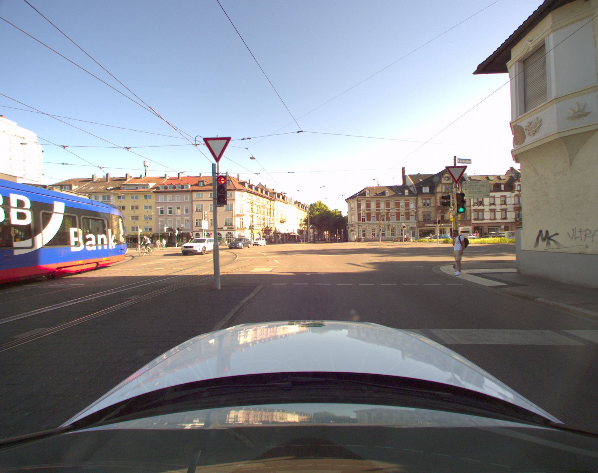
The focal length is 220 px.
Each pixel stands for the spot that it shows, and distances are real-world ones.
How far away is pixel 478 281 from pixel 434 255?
8859 mm

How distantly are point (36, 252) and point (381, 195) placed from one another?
5885cm

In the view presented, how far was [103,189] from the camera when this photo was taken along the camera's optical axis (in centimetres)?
5914

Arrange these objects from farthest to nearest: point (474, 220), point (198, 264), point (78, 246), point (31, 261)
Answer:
point (474, 220) → point (198, 264) → point (78, 246) → point (31, 261)

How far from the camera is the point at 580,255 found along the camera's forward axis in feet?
19.3

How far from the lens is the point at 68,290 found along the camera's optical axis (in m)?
6.47

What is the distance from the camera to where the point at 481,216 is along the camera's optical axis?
57.1 meters

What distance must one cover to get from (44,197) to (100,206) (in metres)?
2.73

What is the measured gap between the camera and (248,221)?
2386 inches

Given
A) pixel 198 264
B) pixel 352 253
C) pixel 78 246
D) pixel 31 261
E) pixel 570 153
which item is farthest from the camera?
pixel 352 253

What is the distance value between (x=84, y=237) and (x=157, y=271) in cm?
325

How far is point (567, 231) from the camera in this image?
6246 mm

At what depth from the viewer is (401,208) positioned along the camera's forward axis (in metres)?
57.3

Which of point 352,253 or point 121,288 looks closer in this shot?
point 121,288

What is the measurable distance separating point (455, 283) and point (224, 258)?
13.3m

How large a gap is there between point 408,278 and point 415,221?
2184 inches

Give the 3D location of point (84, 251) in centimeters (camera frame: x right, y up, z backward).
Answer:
(-922, -68, -941)

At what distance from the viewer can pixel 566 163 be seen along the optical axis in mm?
6217

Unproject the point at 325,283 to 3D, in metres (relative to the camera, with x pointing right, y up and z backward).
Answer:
(0.72, -1.52, -7.19)

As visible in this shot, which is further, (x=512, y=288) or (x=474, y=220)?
(x=474, y=220)

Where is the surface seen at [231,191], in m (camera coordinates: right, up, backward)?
(-18.63, 11.15, -58.15)

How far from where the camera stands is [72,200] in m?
8.97
